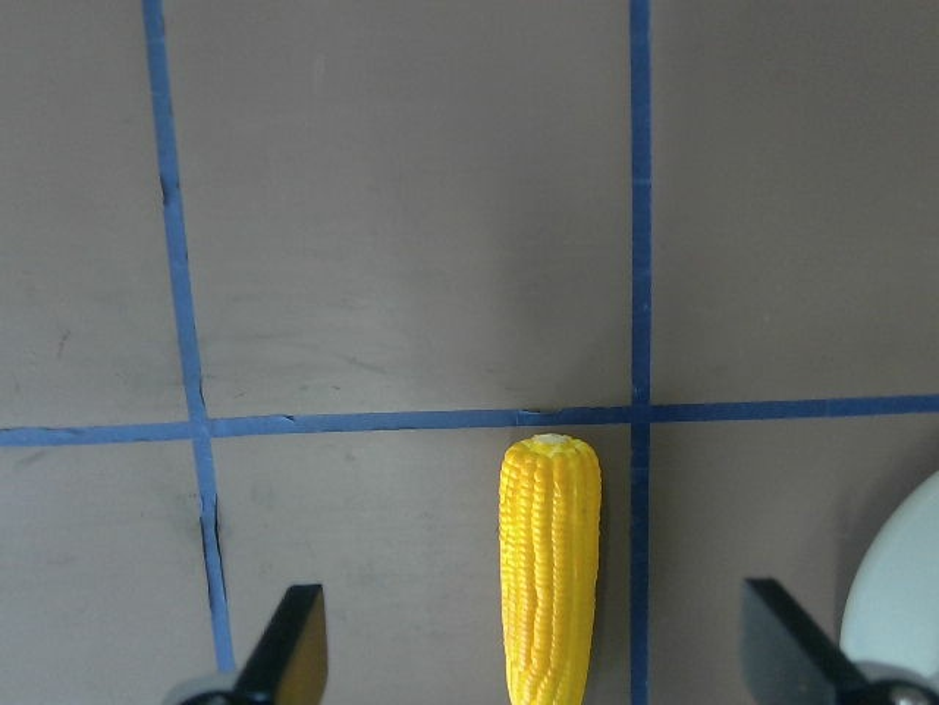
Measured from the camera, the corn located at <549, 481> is 0.326 m away.
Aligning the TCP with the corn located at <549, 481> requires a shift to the right.
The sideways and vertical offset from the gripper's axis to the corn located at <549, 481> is 0.024 m right and 0.021 m down.
